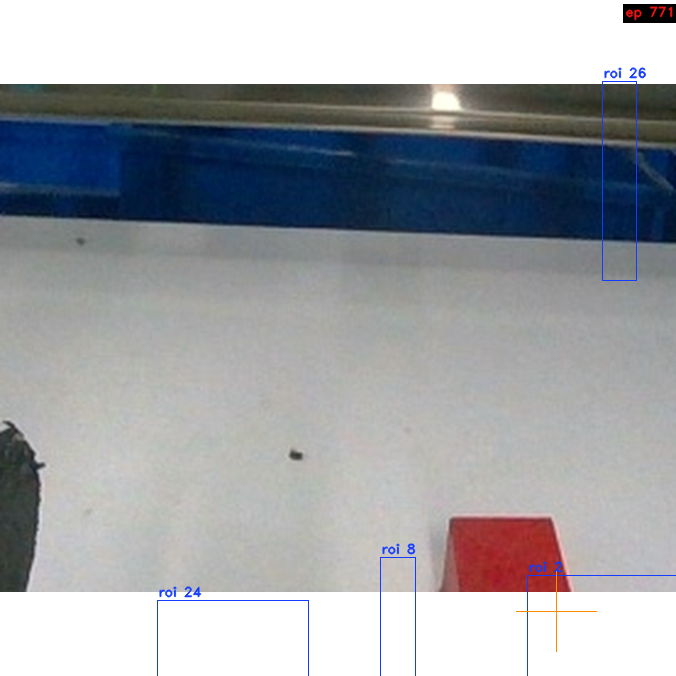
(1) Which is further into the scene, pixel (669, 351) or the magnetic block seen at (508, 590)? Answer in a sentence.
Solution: Pixel (669, 351), it's more distant.
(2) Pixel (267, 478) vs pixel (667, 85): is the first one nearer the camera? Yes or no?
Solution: yes
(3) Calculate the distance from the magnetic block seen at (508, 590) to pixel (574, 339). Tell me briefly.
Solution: About 7.7 inches, straight-line.
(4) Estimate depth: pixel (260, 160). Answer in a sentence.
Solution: It's roughly 32.0 inches from the lens.
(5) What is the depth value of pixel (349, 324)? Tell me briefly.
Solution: Around 19.0 inches.
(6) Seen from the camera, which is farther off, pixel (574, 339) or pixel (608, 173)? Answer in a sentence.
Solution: Pixel (608, 173) is farther.
